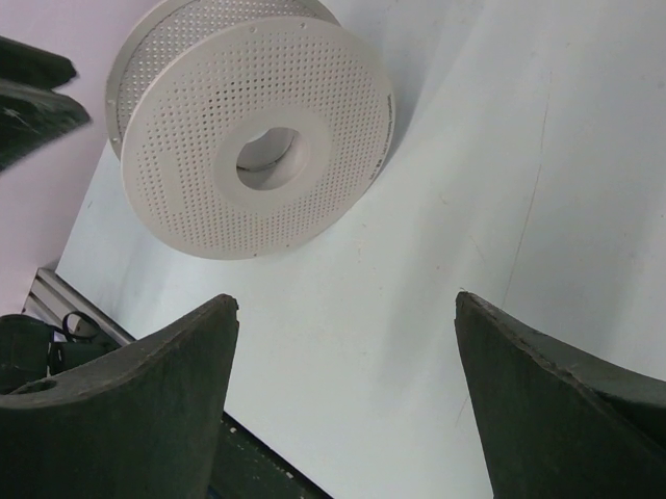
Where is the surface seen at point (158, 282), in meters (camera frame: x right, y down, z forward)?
(-0.209, 0.039, 0.543)

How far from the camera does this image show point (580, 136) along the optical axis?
0.965ft

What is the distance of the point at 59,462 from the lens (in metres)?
0.060

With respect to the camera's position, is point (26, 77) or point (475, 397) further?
point (26, 77)

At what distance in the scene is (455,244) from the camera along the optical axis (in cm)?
32.9

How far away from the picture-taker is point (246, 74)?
0.855ft

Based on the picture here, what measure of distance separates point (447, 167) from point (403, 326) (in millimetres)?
129

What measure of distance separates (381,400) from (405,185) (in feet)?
0.562

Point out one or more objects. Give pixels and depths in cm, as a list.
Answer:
- white perforated spool (256, 156): 32.4 cm

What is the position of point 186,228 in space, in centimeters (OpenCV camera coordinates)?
(-10.3, -1.5, 31.8)

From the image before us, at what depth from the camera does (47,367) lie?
0.467 m

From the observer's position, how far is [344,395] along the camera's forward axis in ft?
1.161

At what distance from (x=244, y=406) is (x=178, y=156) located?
0.246 m

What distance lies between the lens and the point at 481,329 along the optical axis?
0.396 ft

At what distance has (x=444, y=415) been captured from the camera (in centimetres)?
30.3

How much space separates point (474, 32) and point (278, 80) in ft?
0.629

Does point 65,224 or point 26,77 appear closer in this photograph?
point 26,77

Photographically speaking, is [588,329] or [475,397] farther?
[588,329]
